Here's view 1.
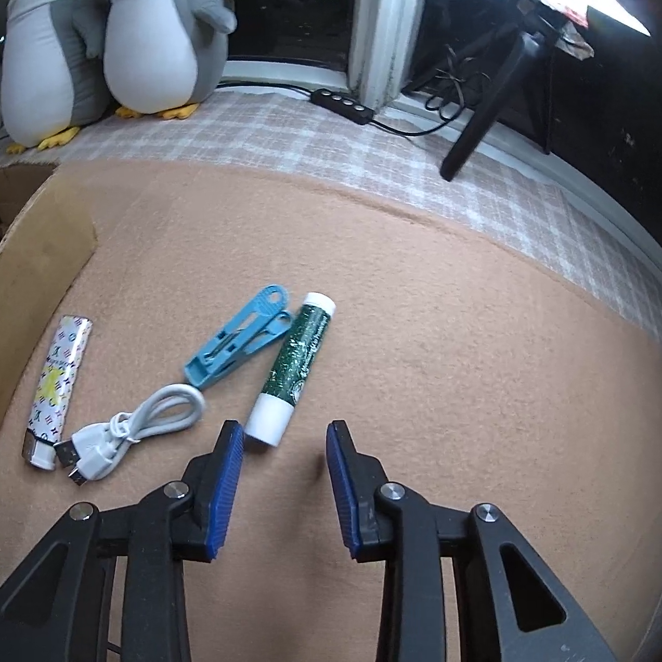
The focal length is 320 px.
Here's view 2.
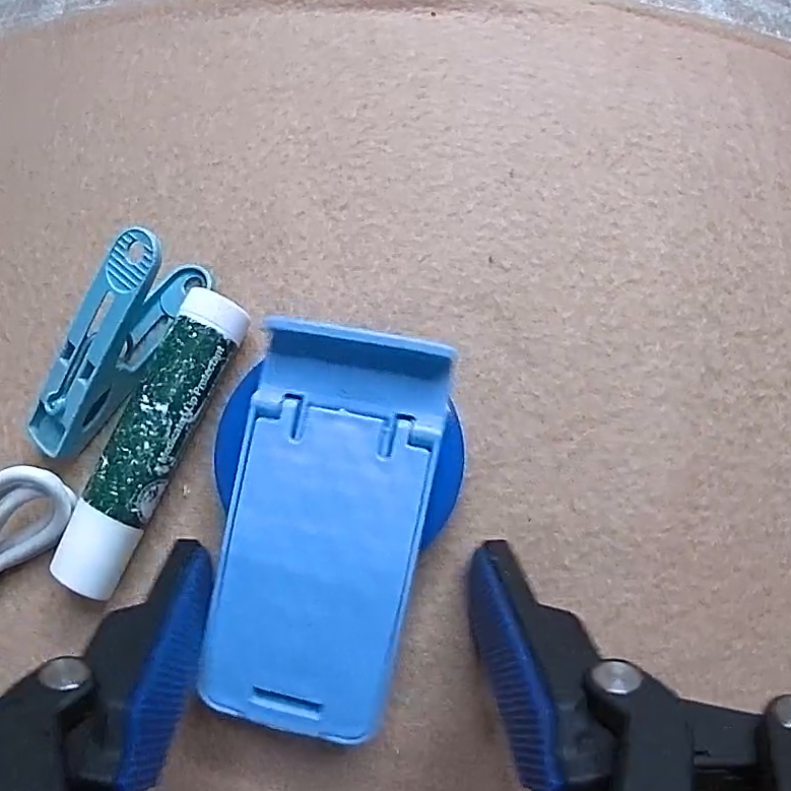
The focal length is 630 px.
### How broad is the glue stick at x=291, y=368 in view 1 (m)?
~0.015 m.

